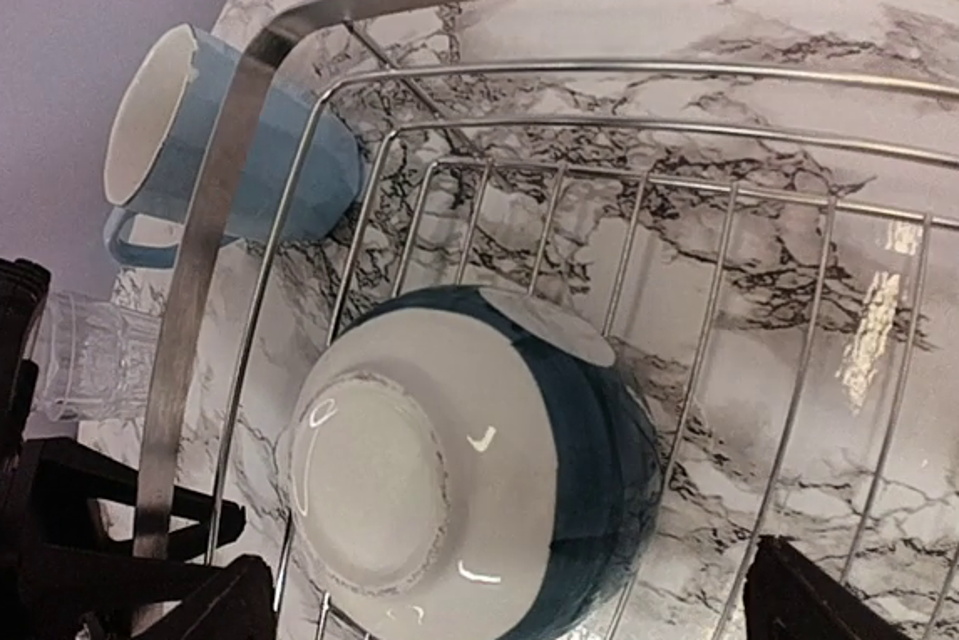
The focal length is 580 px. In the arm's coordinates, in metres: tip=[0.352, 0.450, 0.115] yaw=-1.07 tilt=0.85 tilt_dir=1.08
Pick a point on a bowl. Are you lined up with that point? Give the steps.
Bowl: at (477, 480)
Going straight down, the gripper lands at: (581, 556)
Offset right in the picture ≈ -0.016 m
Offset up in the picture ≈ 0.018 m
Picture right, in the arm's axes = (cos(yaw), sin(yaw)) = (cos(-1.07), sin(-1.07)) = (0.480, -0.877)
Picture up, in the arm's axes = (-sin(yaw), cos(yaw)) = (0.877, 0.480)
Move = offset right × picture right + offset up × picture up = -0.016 × (0.480, -0.877) + 0.018 × (0.877, 0.480) = (0.008, 0.023) m
Target = tip + move = (0.352, 0.450) + (0.008, 0.023) = (0.360, 0.473) m
Distance to move = √(0.008² + 0.023²) = 0.024 m
Lined up (within 0.02 m)? 0.024 ≥ 0.02, so no
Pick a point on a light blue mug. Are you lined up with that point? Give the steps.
Light blue mug: at (184, 119)
Going straight down, the gripper lands at: (581, 556)
Offset right in the picture ≈ -0.132 m
Offset up in the picture ≈ 0.137 m
Picture right, in the arm's axes = (cos(yaw), sin(yaw)) = (cos(-1.07), sin(-1.07)) = (0.480, -0.877)
Picture up, in the arm's axes = (-sin(yaw), cos(yaw)) = (0.877, 0.480)
Move = offset right × picture right + offset up × picture up = -0.132 × (0.480, -0.877) + 0.137 × (0.877, 0.480) = (0.057, 0.182) m
Target = tip + move = (0.352, 0.450) + (0.057, 0.182) = (0.409, 0.632) m
Distance to move = √(0.057² + 0.182²) = 0.191 m
Lined up (within 0.02 m)? 0.191 ≥ 0.02, so no
